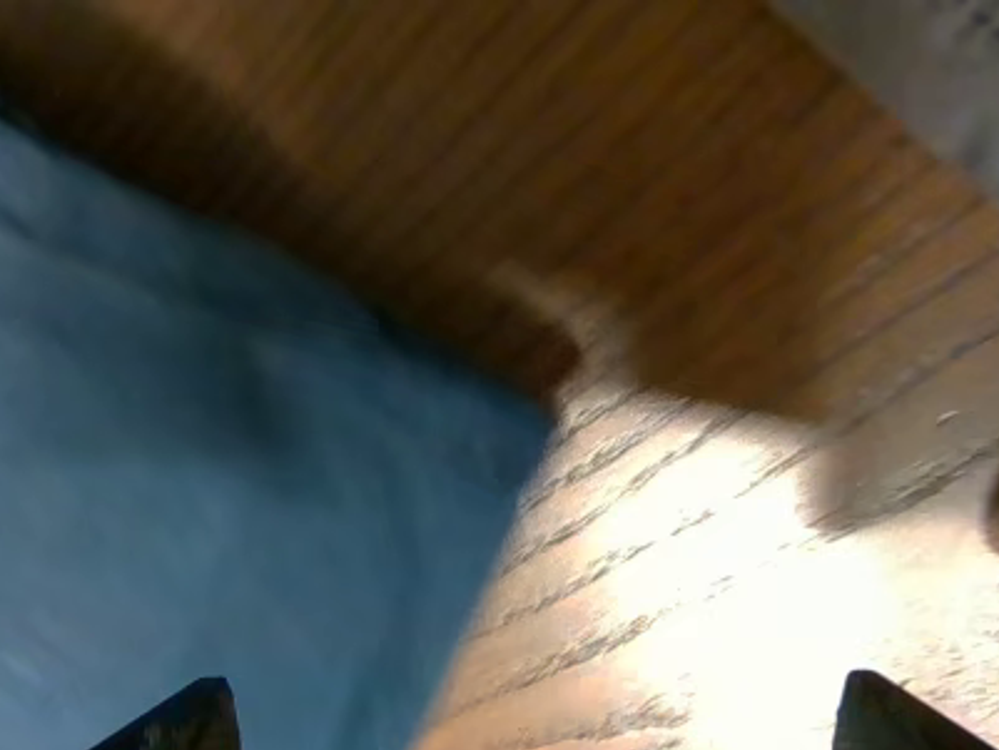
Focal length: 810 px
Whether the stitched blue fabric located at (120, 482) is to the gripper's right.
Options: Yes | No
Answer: No
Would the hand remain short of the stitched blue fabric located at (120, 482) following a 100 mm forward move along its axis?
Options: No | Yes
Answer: No
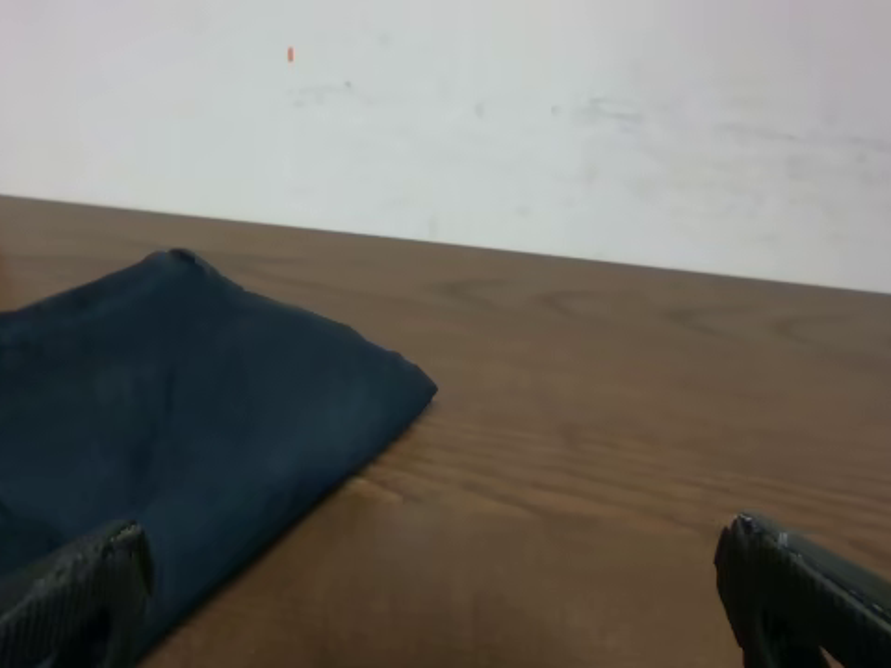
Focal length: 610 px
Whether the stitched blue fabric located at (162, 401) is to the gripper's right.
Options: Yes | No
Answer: No
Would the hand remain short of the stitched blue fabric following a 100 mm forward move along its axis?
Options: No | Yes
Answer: Yes
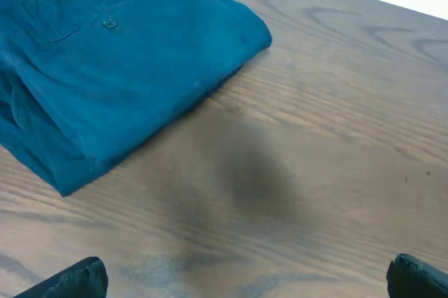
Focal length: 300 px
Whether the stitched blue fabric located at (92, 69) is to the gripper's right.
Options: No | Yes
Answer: No
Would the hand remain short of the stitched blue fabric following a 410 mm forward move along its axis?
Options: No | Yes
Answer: No
